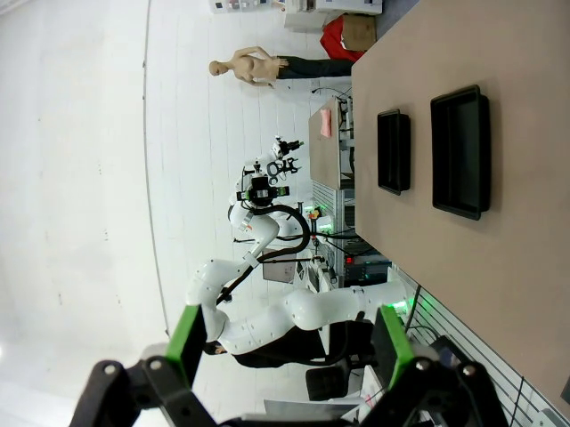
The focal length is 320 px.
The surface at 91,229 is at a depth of 11.4 feet.
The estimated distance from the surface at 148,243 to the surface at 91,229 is 2.6 feet.
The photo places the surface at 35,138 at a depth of 10.3 feet.
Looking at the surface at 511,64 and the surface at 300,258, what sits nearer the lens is the surface at 511,64.
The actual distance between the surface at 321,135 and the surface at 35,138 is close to 11.9 feet.
